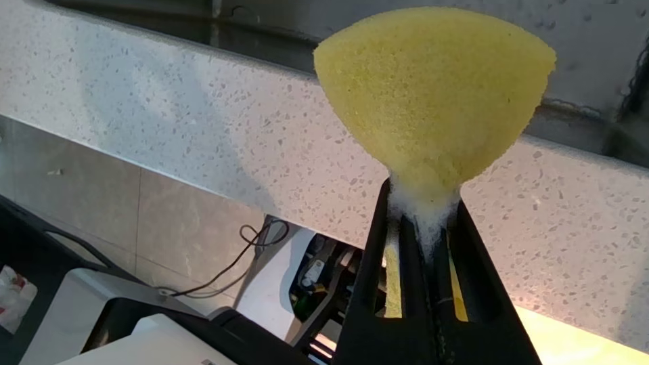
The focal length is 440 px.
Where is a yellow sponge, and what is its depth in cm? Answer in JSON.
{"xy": [433, 73], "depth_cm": 10.5}
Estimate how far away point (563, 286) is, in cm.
26.8
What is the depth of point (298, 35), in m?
0.517
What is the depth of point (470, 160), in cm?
11.2
